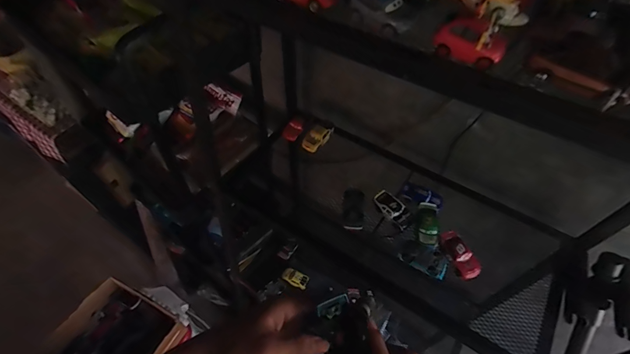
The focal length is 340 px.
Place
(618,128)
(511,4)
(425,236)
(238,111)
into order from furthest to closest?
(238,111) → (425,236) → (511,4) → (618,128)

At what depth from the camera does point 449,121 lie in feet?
1.807

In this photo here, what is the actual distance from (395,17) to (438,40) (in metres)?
0.040

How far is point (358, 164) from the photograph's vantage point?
78.7cm

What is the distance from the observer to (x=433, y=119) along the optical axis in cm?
56.1

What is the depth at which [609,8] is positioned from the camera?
0.269 meters

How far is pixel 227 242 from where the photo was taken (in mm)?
917

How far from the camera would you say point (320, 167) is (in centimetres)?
89.6

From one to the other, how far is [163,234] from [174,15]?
89.4 cm

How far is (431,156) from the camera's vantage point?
62.5 centimetres

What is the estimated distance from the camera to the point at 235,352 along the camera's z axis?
1.047 feet

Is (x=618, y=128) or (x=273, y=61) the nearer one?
(x=618, y=128)

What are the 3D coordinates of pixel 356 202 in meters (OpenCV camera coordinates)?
(0.068, 0.042, 0.560)

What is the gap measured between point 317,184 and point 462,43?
0.696 meters

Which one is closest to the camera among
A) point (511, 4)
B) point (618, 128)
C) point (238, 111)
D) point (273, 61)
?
point (618, 128)

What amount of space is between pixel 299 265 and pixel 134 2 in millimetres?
738

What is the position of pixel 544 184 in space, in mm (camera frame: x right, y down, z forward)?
(367, 13, 542)

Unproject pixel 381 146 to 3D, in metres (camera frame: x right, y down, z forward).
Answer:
(0.139, -0.064, 0.699)

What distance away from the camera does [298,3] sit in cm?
29.2

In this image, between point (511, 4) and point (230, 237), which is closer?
point (511, 4)

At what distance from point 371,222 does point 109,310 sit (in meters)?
0.759

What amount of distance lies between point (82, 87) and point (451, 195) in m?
0.887

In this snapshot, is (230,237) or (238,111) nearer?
(238,111)
